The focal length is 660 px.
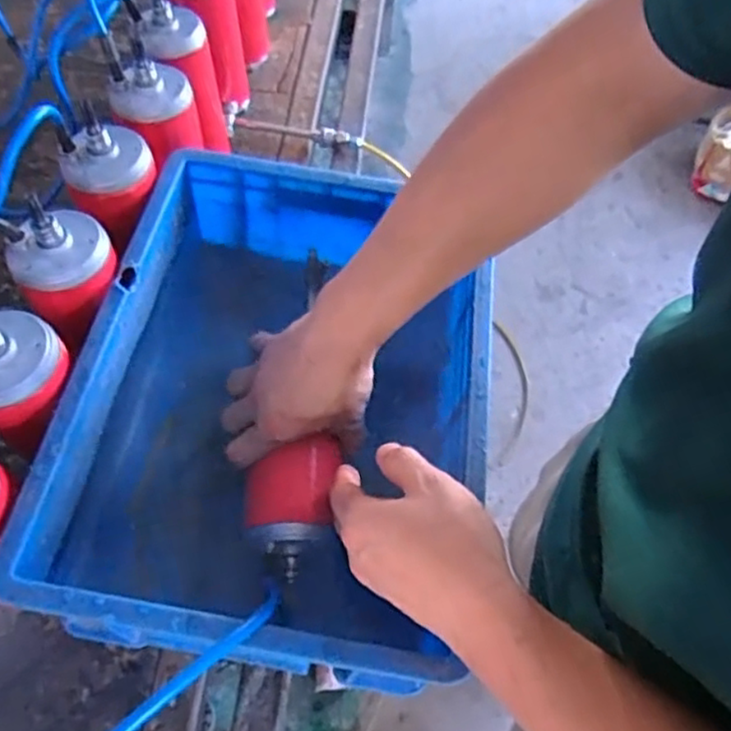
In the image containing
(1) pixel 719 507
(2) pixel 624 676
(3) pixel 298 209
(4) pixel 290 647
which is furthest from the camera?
(3) pixel 298 209

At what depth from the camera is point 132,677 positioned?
504 mm

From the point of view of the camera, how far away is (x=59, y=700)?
49.0 centimetres

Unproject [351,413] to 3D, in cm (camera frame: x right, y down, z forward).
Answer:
(-1.1, 3.6, 50.4)

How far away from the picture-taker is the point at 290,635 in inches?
15.49

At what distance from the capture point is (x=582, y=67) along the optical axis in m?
0.37

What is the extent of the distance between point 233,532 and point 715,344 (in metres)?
0.38

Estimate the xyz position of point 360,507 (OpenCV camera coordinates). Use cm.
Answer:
(-0.3, 8.4, 38.9)

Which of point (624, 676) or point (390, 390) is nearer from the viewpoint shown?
point (624, 676)

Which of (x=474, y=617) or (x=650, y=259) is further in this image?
(x=650, y=259)

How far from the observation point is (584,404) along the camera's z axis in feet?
5.08

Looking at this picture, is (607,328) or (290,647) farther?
(607,328)

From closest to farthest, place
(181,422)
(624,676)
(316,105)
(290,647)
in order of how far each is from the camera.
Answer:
(624,676) → (290,647) → (181,422) → (316,105)

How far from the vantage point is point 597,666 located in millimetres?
300

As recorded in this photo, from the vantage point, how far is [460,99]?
7.190 ft

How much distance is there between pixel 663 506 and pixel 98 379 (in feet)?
1.23

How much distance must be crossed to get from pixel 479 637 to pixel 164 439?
12.94 inches

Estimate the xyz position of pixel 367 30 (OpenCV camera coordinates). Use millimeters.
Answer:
(2, -478, 931)

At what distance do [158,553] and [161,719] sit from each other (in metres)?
0.12

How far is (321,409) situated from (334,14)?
0.72 meters

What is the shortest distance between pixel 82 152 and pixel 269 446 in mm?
295

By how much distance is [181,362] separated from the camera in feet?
1.87

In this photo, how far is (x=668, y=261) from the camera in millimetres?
1715
